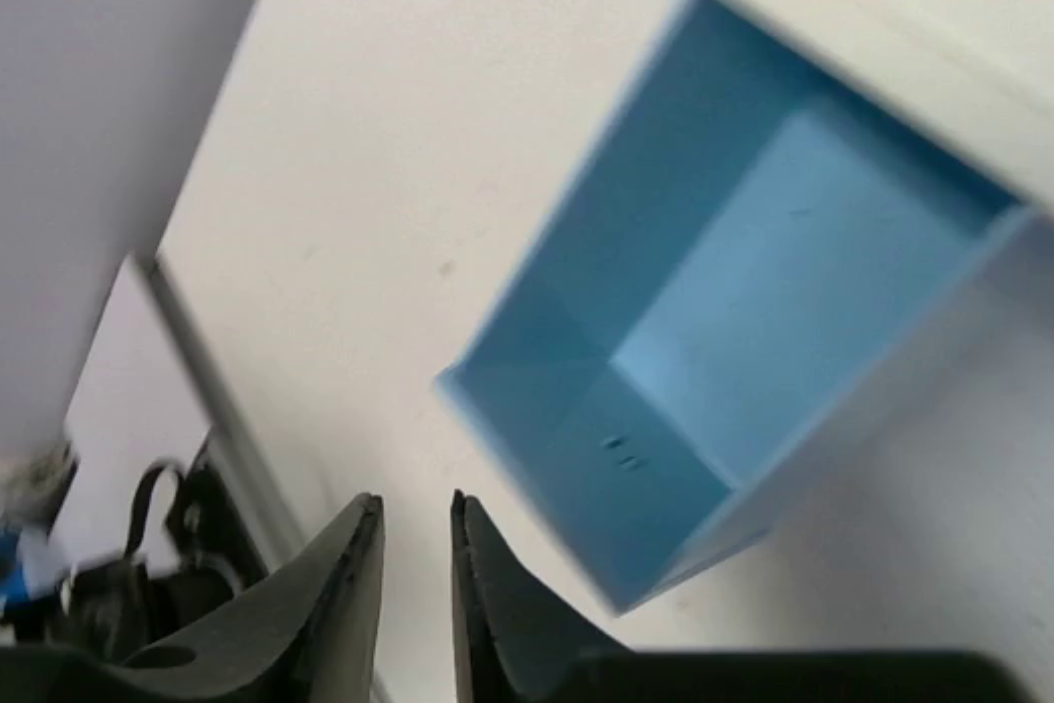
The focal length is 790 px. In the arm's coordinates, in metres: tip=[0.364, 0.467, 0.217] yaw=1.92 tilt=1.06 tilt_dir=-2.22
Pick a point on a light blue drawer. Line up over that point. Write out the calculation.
Light blue drawer: pixel (758, 231)
Spot straight below the gripper: (610, 477)
Gap right in the image: about 0.019 m
Gap up in the image: about 0.063 m
Image right, in the arm's axes = (cos(yaw), sin(yaw)) = (cos(1.92), sin(1.92)) = (-0.342, 0.940)
Image up, in the arm's axes = (-sin(yaw), cos(yaw)) = (-0.940, -0.342)
Move = gap right * image right + gap up * image up = 0.019 * (-0.342, 0.940) + 0.063 * (-0.940, -0.342) = (-0.066, -0.004) m
Target = tip + move = (0.364, 0.467) + (-0.066, -0.004) = (0.298, 0.463) m
Distance to move = sqrt((-0.066)^2 + (-0.004)^2) = 0.066 m
Lined up already (within 0.02 m)? 0.066 >= 0.02, so no
